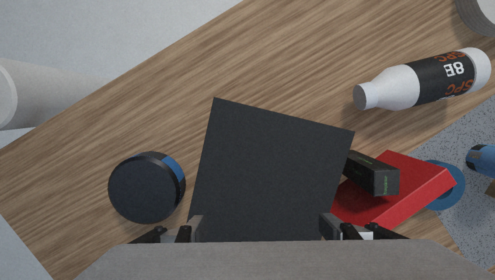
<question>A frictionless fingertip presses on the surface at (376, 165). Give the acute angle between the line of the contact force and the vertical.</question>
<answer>90°.</answer>
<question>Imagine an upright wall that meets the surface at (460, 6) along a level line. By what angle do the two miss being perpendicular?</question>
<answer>90°.</answer>
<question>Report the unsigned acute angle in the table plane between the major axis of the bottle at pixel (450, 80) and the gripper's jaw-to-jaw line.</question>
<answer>13°.</answer>
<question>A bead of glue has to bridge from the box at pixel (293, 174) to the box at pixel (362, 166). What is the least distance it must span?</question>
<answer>1.3 centimetres.</answer>
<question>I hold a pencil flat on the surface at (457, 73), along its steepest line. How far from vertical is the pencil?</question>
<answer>85°.</answer>
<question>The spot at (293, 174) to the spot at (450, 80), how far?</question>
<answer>18.9 centimetres.</answer>
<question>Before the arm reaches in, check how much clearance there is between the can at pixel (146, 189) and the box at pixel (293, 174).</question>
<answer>1.8 centimetres.</answer>
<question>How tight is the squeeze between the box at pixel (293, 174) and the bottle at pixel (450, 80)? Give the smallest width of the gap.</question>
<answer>3.1 centimetres.</answer>
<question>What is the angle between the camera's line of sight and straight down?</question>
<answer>9°.</answer>
